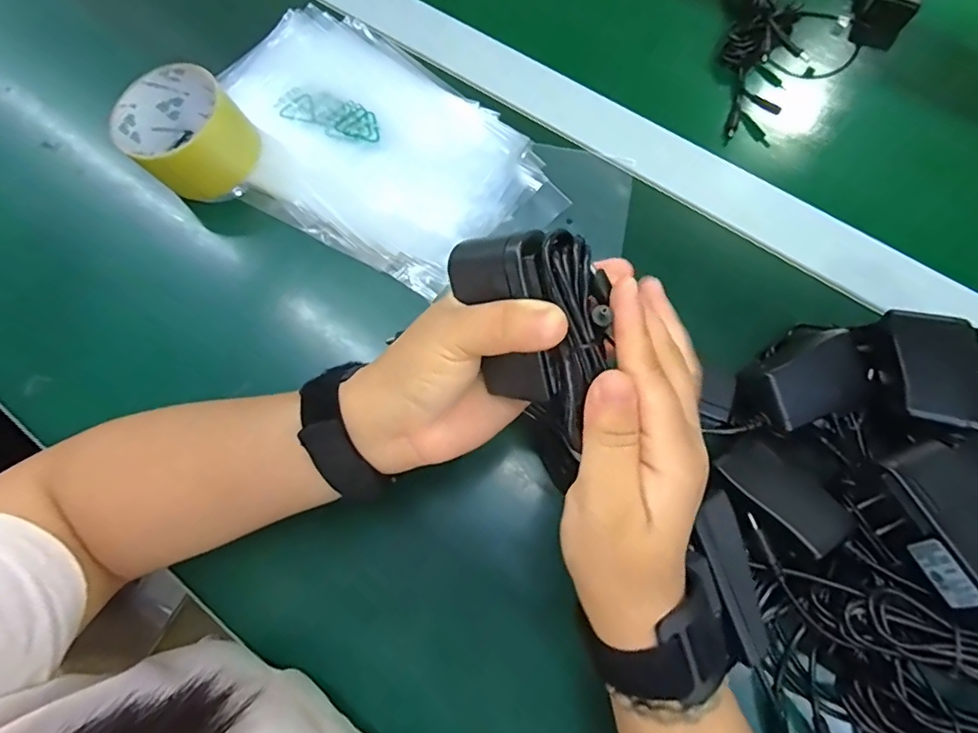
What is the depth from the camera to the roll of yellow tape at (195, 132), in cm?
40.3
